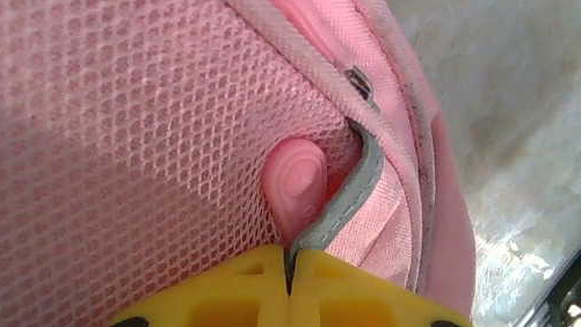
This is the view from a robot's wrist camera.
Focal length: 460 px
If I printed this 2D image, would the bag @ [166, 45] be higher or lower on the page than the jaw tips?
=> higher
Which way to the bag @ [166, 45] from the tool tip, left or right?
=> left
